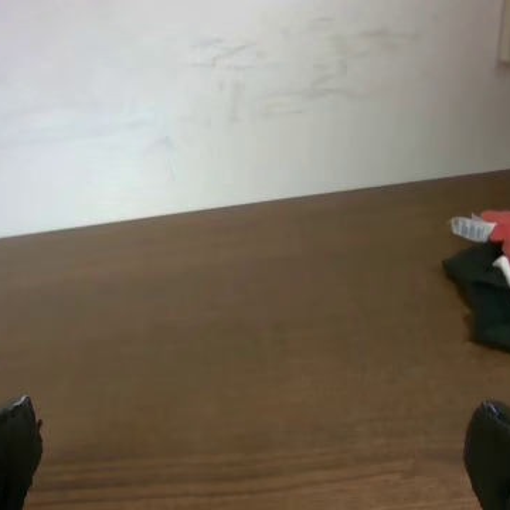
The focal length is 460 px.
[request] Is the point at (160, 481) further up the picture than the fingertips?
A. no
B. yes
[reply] A. no
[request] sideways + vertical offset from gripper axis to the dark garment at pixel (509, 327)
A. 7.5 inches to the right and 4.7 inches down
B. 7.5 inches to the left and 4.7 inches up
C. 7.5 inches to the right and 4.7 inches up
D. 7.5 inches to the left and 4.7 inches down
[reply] A. 7.5 inches to the right and 4.7 inches down
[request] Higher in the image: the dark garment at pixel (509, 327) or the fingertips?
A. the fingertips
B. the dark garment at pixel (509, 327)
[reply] B. the dark garment at pixel (509, 327)
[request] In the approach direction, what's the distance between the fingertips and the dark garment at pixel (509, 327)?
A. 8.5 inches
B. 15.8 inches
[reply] A. 8.5 inches
